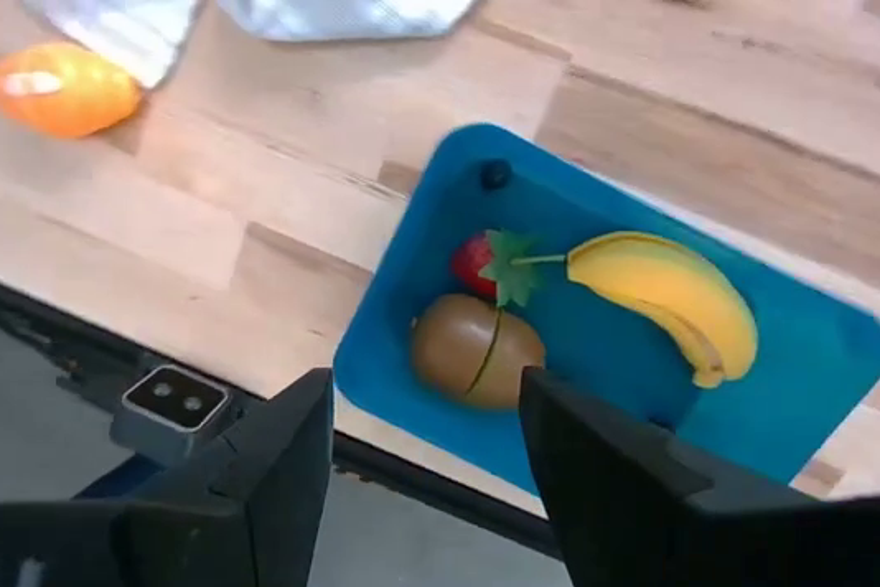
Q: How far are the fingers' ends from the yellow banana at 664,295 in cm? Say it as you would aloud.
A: Seventeen centimetres.
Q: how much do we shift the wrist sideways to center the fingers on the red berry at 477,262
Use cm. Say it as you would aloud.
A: Three centimetres to the right.
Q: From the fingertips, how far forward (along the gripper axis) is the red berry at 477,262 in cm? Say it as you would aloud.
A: Fourteen centimetres.
